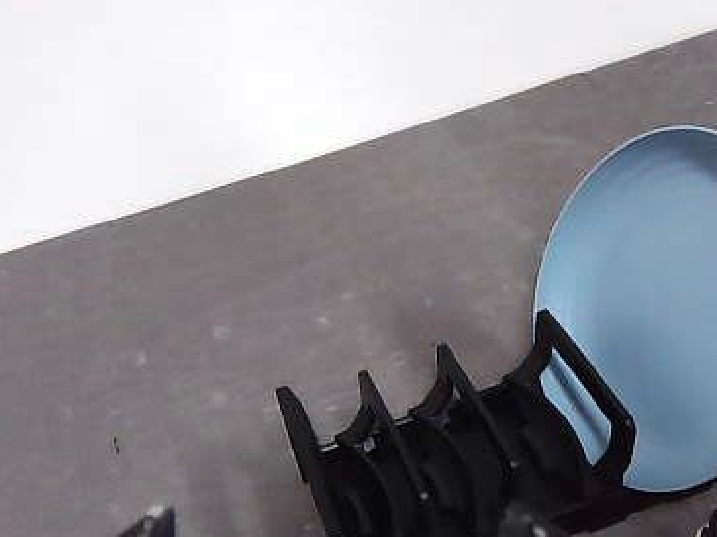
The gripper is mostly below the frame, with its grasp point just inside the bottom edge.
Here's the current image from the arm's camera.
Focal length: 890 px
**Question:** how far is the hand from the blue plate @ column 674, row 271 at the finger tips
**Answer:** Close to 43.9cm.

